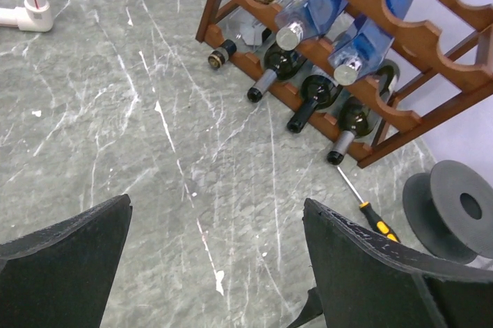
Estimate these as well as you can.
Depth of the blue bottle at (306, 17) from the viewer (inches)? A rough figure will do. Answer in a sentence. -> The distance between the camera and the blue bottle at (306, 17) comes out to 18 inches.
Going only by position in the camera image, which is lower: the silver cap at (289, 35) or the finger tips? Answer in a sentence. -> The finger tips are lower in the camera image.
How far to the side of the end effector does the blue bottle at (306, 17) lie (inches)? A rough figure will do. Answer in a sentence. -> The TCP must translate sideways to align with the blue bottle at (306, 17), by 5 inches to the right.
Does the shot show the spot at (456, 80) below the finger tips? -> No.
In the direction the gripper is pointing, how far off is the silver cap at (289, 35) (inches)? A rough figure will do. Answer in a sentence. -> Depth-wise, along the approach, the silver cap at (289, 35) lies in front of the fingers by 13 inches.
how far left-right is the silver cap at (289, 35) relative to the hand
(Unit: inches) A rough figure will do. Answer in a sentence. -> To be in line with the silver cap at (289, 35), the fingertips should slide 4 inches to the right.
